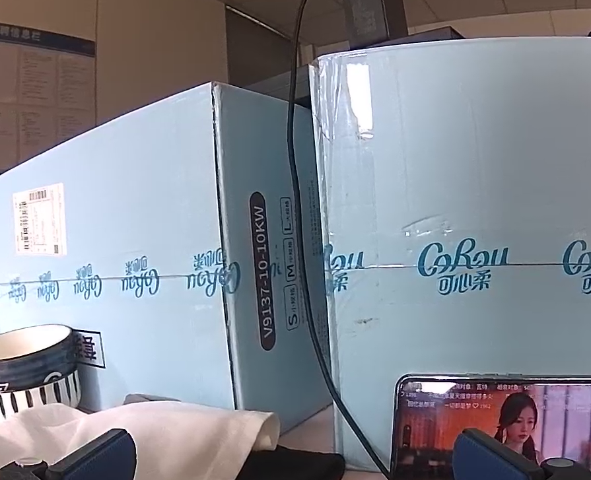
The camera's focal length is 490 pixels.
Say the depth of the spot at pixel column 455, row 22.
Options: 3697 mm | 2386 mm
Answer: 3697 mm
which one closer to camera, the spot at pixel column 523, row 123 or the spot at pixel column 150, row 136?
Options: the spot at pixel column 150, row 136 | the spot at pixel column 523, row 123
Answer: the spot at pixel column 523, row 123
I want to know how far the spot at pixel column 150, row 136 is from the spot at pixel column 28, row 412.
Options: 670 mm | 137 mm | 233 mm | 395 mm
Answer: 233 mm
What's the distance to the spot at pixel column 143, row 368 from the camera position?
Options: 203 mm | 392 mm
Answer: 392 mm
